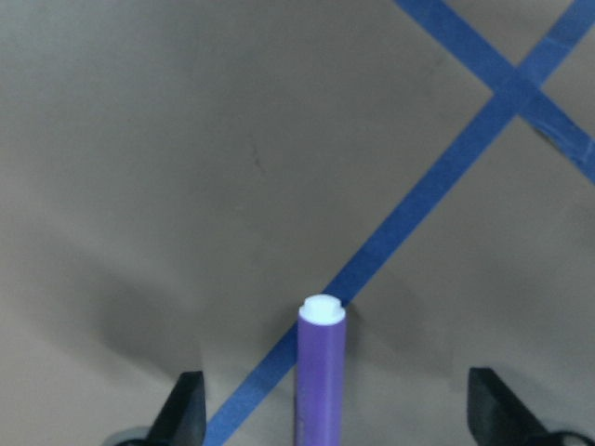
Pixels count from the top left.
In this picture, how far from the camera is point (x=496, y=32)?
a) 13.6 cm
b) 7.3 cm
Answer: a) 13.6 cm
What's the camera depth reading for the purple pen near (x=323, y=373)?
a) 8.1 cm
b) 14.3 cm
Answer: b) 14.3 cm
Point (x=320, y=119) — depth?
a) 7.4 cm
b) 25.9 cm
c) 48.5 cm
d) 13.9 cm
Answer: d) 13.9 cm
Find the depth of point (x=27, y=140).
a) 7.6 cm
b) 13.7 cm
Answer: b) 13.7 cm
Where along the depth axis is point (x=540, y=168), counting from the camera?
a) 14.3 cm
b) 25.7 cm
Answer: a) 14.3 cm
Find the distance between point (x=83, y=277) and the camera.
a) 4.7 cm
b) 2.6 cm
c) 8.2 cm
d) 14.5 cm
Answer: d) 14.5 cm
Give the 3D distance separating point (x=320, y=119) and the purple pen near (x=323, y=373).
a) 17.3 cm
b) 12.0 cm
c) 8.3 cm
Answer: c) 8.3 cm
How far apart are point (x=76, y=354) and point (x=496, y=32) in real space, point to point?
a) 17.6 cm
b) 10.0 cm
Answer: a) 17.6 cm
